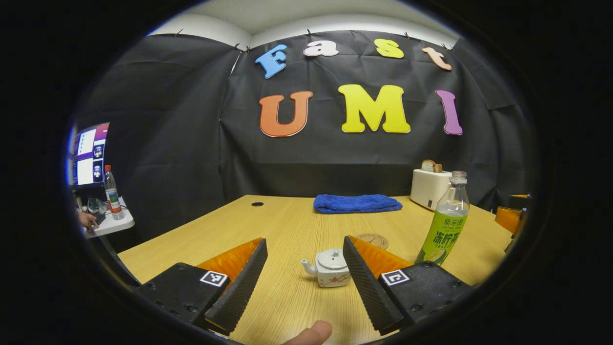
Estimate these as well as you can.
Query: how far apart the surface at (378, 211) and the surface at (197, 110)
(in inches) Round it.
Result: 40
Query: i need the depth for the surface at (378, 211)
(in inches) Round it.
Result: 19
Query: Work out how far the surface at (197, 110) is from the camera's viewpoint. (in inches) Round it.
Result: 25
Query: Can you tell if the surface at (383, 137) is more than 13in away from the camera? Return a boolean.
Result: True
Query: From where the camera sits, does the surface at (335, 286) lie nearer than the surface at (252, 68)? Return a boolean.
Result: True
